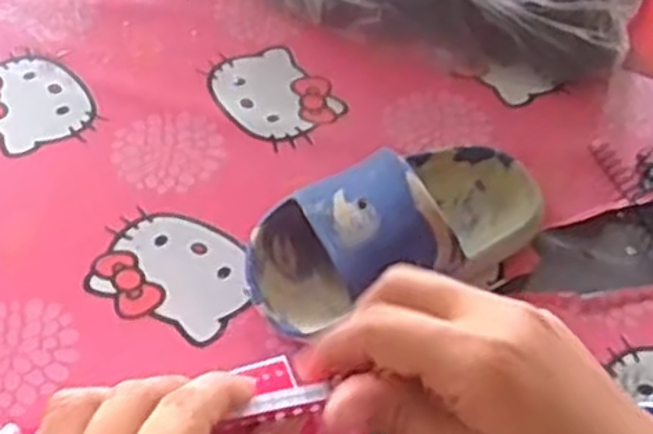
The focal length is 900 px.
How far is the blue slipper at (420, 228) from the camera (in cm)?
48.0
